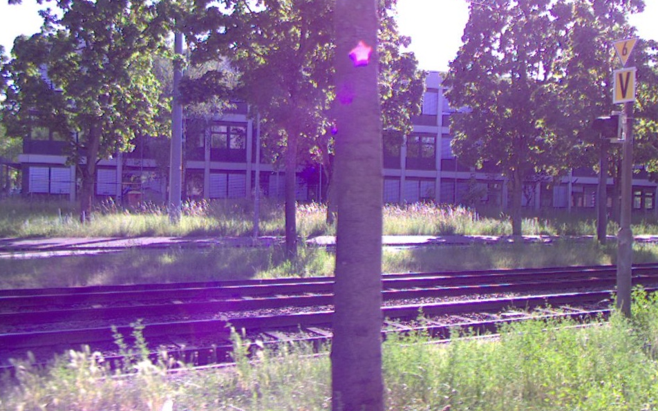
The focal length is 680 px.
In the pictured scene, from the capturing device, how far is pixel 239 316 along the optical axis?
911 centimetres

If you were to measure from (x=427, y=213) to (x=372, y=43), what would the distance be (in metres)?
34.9

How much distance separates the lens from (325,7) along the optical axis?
11.7ft

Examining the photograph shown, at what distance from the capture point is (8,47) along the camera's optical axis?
2511 cm

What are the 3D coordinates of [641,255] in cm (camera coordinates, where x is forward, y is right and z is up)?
(2134, 947, -146)

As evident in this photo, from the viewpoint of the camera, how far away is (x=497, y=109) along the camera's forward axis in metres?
40.4

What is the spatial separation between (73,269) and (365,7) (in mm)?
10567

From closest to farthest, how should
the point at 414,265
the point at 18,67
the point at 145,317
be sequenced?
the point at 145,317 < the point at 414,265 < the point at 18,67

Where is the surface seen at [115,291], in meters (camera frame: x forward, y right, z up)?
(11.20, -3.57, -1.37)

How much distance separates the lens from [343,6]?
348 cm

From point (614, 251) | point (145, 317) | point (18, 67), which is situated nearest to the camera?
point (145, 317)

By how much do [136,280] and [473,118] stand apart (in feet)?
98.7

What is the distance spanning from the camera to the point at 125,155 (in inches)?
2152

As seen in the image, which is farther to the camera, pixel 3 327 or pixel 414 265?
pixel 414 265

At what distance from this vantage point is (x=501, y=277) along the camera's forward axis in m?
15.8

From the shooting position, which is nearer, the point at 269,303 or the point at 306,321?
the point at 306,321

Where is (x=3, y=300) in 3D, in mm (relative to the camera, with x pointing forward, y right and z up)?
(10159, -5004, -1398)

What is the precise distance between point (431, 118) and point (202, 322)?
2251 inches

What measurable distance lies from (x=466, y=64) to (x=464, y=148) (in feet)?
16.1

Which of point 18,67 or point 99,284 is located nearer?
point 99,284

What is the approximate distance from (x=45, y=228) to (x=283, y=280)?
14695 mm

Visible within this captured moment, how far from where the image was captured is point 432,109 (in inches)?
2522

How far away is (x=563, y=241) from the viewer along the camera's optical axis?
861 inches
